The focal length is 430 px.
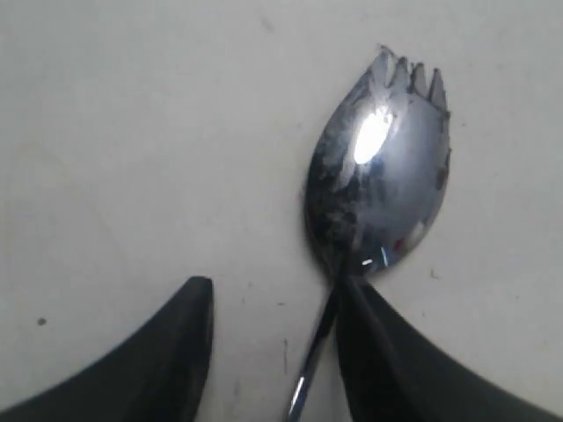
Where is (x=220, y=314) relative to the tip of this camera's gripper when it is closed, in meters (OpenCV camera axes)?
(-0.017, 0.002, 0.004)

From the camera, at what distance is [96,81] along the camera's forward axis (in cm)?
12.6

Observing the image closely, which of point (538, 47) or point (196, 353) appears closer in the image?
point (196, 353)

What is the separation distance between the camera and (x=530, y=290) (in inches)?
5.17

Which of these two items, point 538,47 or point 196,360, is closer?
point 196,360

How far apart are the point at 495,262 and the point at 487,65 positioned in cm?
6.0

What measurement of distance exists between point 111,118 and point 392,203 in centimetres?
8.3

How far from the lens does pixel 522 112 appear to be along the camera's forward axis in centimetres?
13.4

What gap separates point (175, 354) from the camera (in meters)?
0.080

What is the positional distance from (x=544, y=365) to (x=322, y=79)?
109 mm

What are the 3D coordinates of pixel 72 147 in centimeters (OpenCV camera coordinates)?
(-6.0, -1.4, 12.5)

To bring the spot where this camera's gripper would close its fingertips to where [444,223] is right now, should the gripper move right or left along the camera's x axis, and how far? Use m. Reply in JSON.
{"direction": "right", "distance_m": 0.050}

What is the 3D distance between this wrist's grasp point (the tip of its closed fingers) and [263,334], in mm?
11

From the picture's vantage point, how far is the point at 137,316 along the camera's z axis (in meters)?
0.125

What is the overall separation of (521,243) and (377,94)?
0.207 feet

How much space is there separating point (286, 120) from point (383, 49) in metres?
0.036

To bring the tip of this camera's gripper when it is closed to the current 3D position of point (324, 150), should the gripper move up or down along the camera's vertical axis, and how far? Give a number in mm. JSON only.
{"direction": "up", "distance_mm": 44}

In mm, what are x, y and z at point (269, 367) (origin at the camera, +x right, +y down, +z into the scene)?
(-3, 50, 125)

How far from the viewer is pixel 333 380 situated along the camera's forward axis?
0.404 feet

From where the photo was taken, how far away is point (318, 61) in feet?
0.425

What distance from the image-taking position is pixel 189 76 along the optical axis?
12.8 cm

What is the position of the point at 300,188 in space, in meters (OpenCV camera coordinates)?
(0.006, -0.002, 0.127)

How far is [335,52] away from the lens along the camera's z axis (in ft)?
0.427

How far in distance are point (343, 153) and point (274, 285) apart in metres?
0.043
